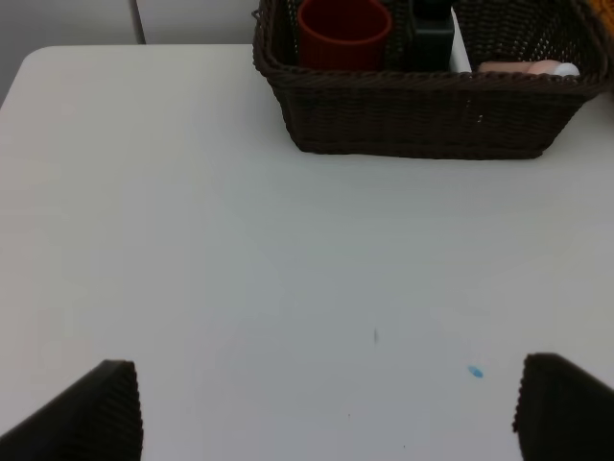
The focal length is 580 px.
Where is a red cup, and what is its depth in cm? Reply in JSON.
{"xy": [343, 33], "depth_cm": 53.8}
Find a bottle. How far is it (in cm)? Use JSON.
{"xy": [432, 23], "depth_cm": 46.9}
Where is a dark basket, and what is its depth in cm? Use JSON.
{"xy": [470, 115], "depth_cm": 47.7}
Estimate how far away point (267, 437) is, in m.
0.36
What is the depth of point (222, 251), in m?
0.46
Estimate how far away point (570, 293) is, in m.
0.44
